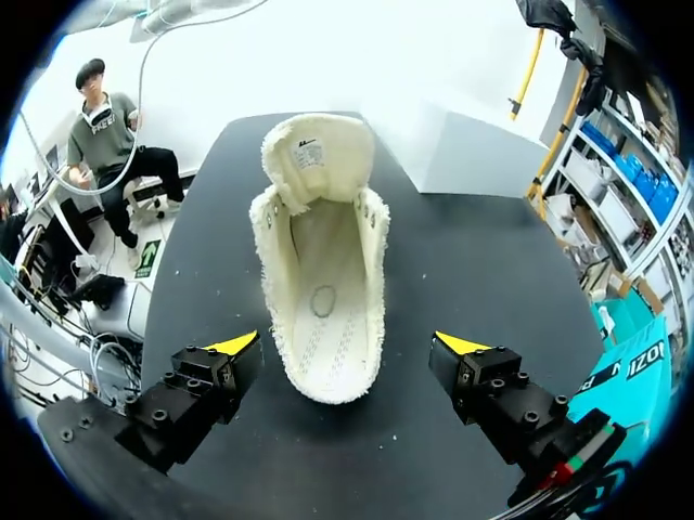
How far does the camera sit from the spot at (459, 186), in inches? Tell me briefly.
The camera is separated from the spot at (459, 186) by 13.3 inches.
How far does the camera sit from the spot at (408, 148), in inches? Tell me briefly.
The camera is separated from the spot at (408, 148) by 13.7 inches.
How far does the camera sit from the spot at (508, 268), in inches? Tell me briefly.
The camera is separated from the spot at (508, 268) by 10.5 inches.
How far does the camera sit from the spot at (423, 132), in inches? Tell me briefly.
The camera is separated from the spot at (423, 132) by 11.5 inches.
